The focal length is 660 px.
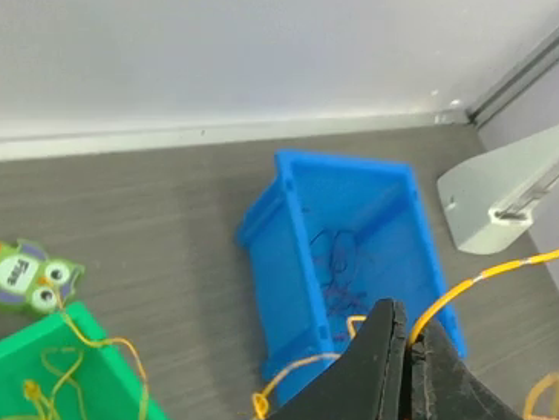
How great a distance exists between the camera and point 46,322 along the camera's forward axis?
0.480m

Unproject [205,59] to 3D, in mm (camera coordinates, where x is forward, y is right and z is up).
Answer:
(633, -62, 136)

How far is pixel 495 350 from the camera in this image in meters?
0.754

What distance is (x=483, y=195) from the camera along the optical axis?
2.551 feet

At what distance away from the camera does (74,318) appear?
19.31 inches

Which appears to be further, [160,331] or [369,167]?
[369,167]

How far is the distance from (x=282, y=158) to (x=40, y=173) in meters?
0.206

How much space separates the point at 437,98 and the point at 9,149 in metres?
0.532

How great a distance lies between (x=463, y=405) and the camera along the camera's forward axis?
0.084 metres

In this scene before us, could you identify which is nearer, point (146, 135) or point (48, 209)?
point (48, 209)

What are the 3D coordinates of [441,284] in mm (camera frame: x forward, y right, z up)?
(612, 154, -71)

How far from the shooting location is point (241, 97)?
716mm

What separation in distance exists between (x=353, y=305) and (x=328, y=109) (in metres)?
0.255

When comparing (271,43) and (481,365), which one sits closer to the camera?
(271,43)

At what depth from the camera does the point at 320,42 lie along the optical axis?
676 millimetres

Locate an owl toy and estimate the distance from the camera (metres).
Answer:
[25,275], 0.554 metres

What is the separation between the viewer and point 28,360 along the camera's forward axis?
48.9 cm

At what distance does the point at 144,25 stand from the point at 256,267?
0.771 ft

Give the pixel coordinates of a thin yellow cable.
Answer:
(538, 259)
